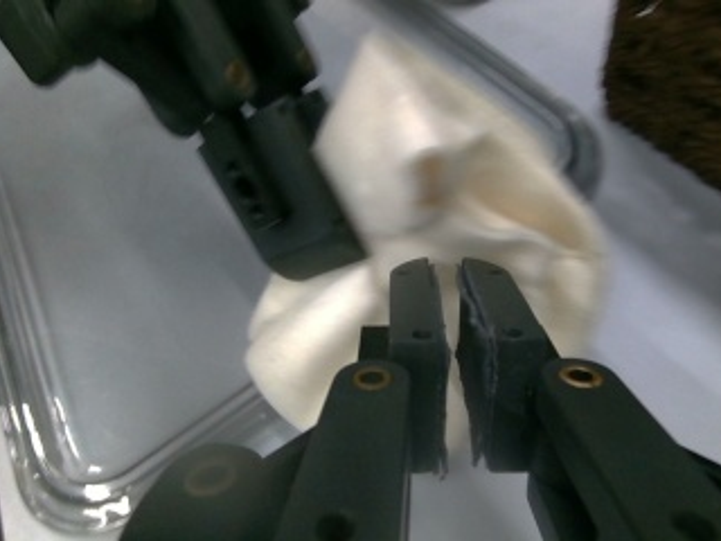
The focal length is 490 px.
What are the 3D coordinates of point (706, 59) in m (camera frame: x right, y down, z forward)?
(0.091, -0.055, 0.120)

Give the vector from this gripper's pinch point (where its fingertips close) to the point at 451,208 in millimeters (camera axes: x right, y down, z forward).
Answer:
(-1, -18, -18)

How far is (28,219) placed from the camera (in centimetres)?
20.1

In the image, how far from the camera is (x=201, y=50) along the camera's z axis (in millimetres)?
97

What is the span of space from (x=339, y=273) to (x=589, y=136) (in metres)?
0.108

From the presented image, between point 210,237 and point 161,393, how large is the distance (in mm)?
54

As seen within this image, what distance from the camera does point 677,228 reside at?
0.448ft

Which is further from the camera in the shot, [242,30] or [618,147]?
[618,147]

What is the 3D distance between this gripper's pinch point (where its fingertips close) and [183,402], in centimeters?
8.4

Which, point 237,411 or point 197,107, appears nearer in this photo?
point 197,107

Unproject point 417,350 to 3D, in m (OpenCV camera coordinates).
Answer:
(0.008, 0.011, 0.066)

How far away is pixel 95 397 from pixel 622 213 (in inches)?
6.68

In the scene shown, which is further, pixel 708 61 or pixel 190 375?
pixel 190 375

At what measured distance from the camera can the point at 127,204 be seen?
7.58 inches

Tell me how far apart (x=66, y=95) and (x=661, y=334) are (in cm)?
26.2

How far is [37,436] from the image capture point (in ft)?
0.497

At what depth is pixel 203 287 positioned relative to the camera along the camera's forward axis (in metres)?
0.165

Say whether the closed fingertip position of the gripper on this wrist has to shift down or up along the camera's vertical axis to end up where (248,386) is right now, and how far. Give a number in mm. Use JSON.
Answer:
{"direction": "down", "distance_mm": 27}

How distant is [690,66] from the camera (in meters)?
0.125

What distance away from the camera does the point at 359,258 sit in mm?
101

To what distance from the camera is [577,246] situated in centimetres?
9.2

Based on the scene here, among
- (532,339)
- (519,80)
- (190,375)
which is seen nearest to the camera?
(532,339)

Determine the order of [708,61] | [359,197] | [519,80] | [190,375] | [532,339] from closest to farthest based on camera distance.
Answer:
[532,339], [359,197], [708,61], [190,375], [519,80]

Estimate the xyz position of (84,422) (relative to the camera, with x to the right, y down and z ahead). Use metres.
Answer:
(-0.081, 0.045, 0.151)

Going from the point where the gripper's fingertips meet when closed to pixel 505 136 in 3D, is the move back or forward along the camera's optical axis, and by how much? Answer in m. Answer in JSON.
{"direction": "back", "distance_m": 0.021}

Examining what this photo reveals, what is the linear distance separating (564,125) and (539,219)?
89 millimetres

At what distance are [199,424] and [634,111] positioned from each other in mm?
163
